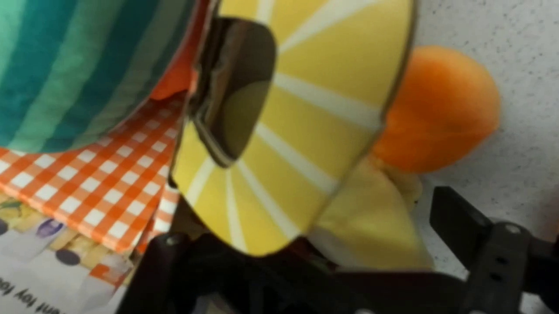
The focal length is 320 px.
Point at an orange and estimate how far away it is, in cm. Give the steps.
Position in the image: (443, 111)
Opposite edges: (420, 172), (468, 56)
Apparent size = √((468 − 420)² + (172 − 56)²) = 126 px
True size ≈ 5.0 cm
Depth = focal length × true size / apparent size = 320 × 5.0 / 126 = 12.7 cm
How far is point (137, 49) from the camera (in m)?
0.08
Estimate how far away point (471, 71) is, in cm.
12.2
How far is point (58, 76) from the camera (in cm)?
7.7
